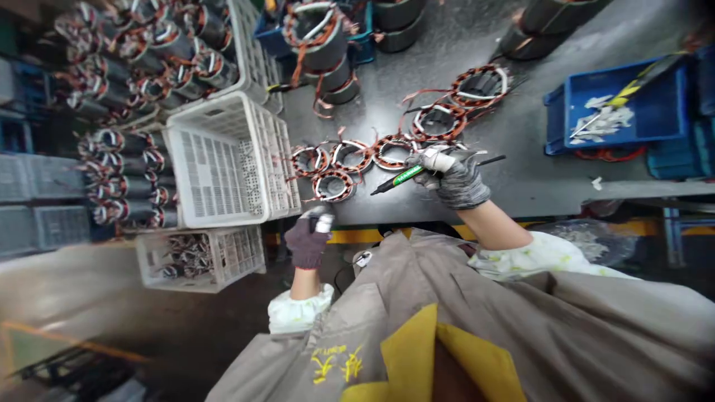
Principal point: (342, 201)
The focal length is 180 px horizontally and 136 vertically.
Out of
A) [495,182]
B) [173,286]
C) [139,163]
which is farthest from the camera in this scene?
[173,286]

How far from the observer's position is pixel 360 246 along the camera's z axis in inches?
49.00

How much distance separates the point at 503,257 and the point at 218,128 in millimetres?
1167

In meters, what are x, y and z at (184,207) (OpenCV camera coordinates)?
(-0.660, 0.033, 0.740)

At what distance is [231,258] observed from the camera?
0.966m

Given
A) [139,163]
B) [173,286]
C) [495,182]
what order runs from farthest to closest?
[173,286], [139,163], [495,182]

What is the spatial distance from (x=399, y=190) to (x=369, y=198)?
9.3cm

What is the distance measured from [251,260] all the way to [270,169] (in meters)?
0.807

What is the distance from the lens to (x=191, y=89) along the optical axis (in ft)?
2.074

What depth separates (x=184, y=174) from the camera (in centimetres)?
74.5

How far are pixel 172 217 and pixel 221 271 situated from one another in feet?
1.396

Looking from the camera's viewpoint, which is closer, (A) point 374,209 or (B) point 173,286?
(A) point 374,209

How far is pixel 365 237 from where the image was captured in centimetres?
124.0

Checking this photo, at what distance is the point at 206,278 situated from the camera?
1.042m

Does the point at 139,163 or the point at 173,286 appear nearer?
the point at 139,163

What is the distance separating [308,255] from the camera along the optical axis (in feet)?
1.045

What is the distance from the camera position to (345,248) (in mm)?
1291

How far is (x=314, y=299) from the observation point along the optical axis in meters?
0.324

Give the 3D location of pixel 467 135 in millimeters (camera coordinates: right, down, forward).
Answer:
(327, -226, 462)

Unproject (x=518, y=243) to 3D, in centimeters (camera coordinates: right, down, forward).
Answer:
(24.6, 7.9, 24.7)

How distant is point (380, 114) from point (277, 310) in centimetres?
67.5

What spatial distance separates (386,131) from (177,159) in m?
0.846
